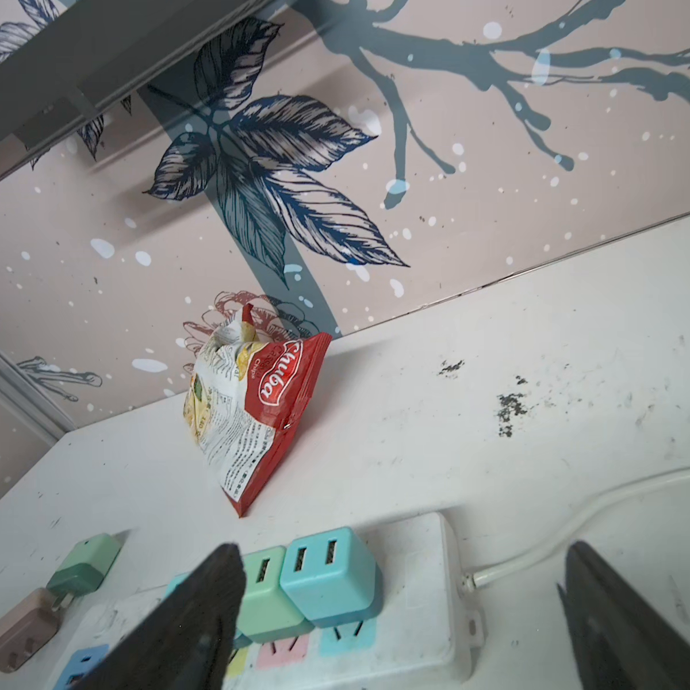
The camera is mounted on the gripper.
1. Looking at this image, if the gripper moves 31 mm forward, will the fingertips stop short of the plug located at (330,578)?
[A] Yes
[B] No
A
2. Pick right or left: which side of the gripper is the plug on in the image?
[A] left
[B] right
A
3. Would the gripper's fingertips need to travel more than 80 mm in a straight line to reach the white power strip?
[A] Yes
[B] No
A
